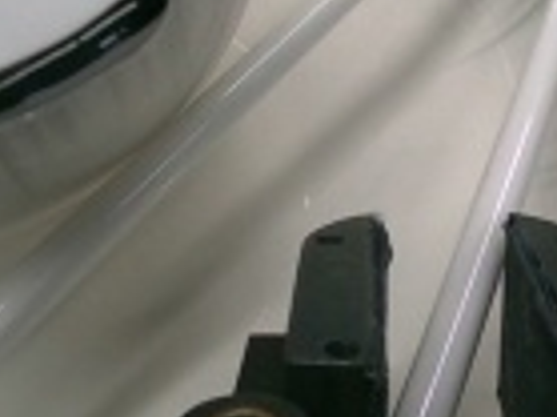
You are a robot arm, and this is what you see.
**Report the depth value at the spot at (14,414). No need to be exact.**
approximately 5 inches

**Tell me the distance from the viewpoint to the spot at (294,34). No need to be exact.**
approximately 7 inches

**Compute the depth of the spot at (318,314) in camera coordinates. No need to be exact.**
approximately 3 inches

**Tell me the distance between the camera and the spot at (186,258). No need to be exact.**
approximately 6 inches

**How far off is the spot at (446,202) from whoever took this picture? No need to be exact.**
approximately 6 inches

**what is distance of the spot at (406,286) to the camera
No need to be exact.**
approximately 5 inches

